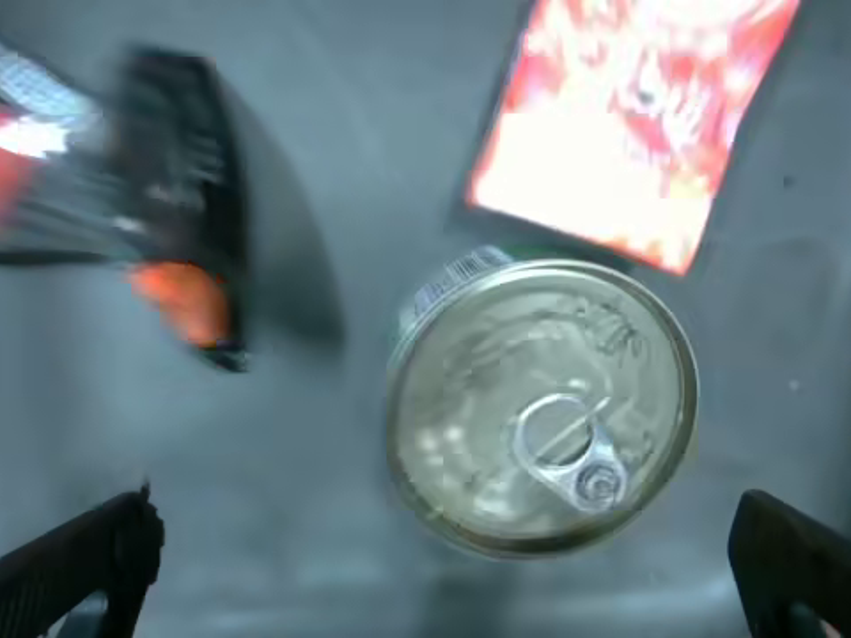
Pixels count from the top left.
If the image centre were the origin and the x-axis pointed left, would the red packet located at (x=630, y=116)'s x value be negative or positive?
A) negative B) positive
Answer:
A)
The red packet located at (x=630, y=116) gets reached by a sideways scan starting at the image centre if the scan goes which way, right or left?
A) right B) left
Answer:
A)
